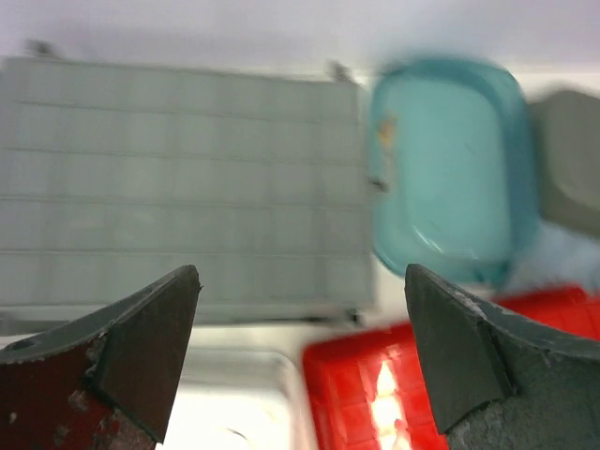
Question: Assess if the grey container at column 178, row 187 is at a larger distance from the camera than the spot at pixel column 533, row 357. Write 1 for yes and 0 for no.
Answer: 1

Question: Which is closer to the camera if you compare the spot at pixel column 431, row 163 and the spot at pixel column 303, row 200?
Answer: Looks like the spot at pixel column 303, row 200.

Question: Compute the depth of the spot at pixel column 48, row 91 in camera coordinates. [mm]
Answer: Estimated at 345 mm.

Question: Estimate depth: the spot at pixel column 170, row 43. [mm]
Answer: It's about 499 mm away.

Question: Camera-wise, the spot at pixel column 117, row 308 or the spot at pixel column 265, row 90, which is closer?
Answer: Closer: the spot at pixel column 117, row 308

